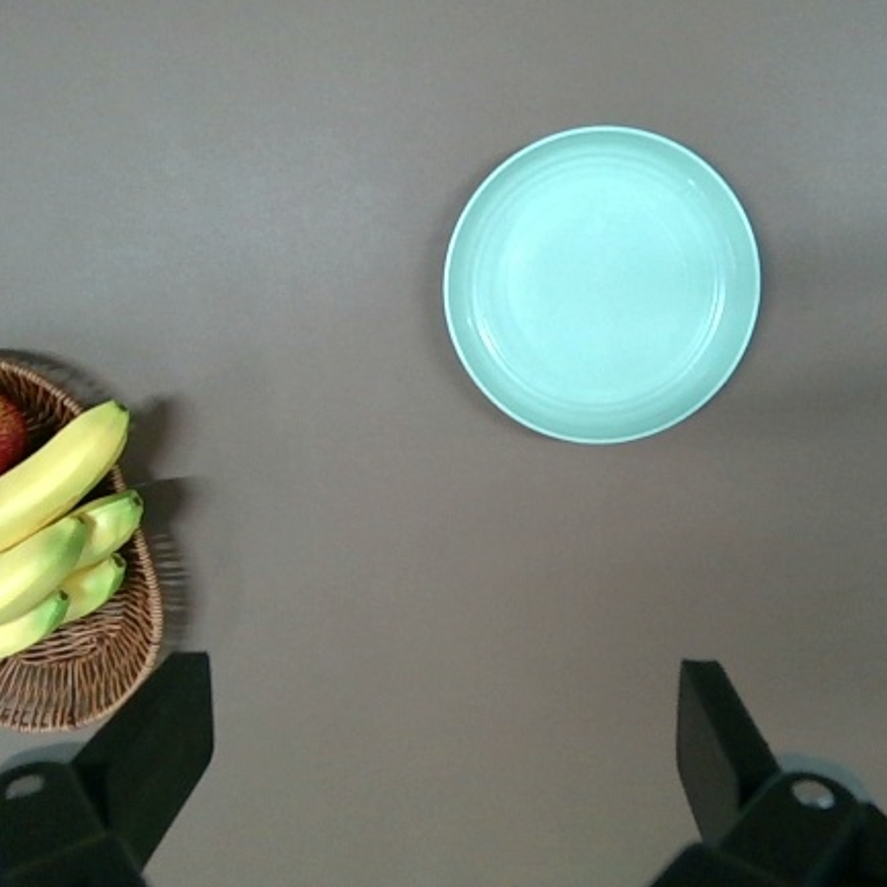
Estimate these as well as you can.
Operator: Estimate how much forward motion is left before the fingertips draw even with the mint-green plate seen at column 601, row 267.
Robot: 14.3 inches.
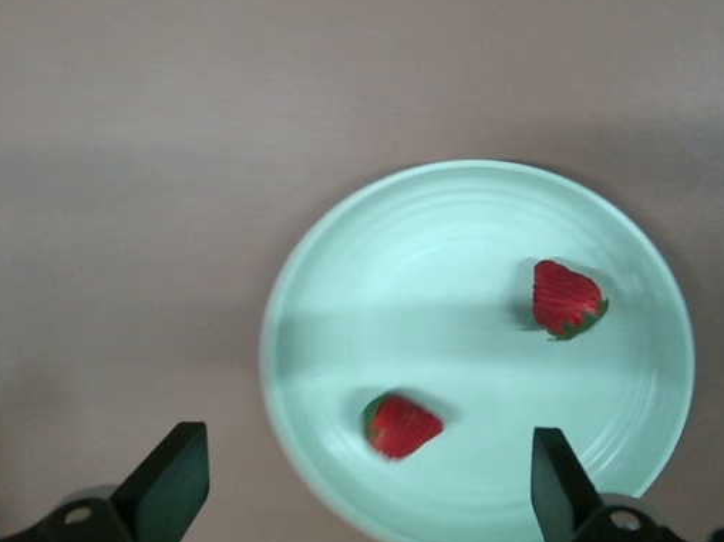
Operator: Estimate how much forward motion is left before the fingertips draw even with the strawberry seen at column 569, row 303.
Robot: 3.3 inches.
